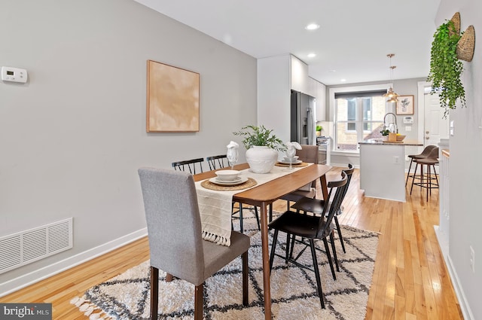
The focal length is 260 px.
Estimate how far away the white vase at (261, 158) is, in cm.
219.7
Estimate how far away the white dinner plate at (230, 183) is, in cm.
183.3
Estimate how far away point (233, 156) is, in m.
2.135
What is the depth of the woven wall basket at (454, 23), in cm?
172.5
